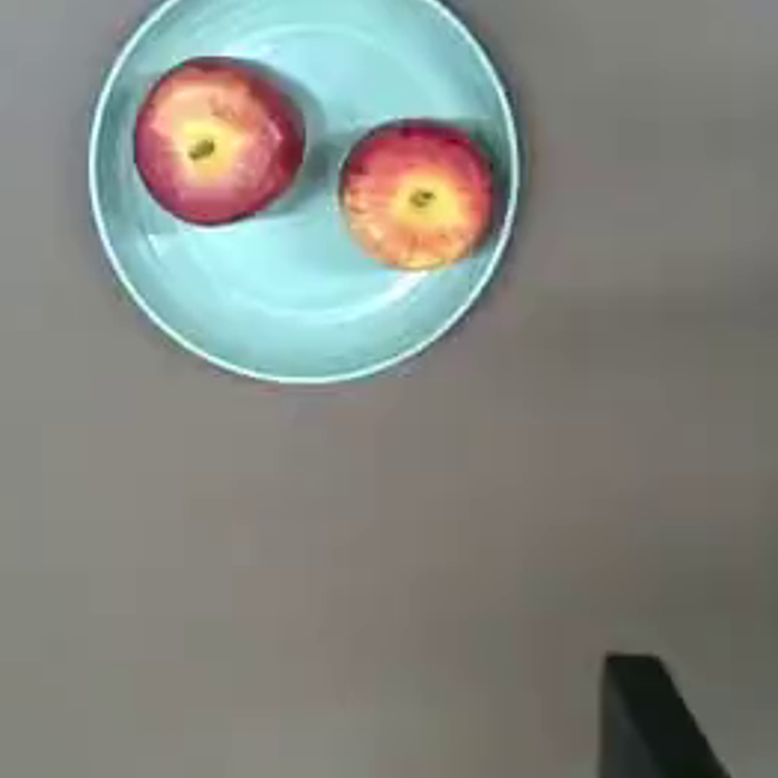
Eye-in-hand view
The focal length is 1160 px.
The red apple @ x=218, y=135 measures seventy-two millimetres across.
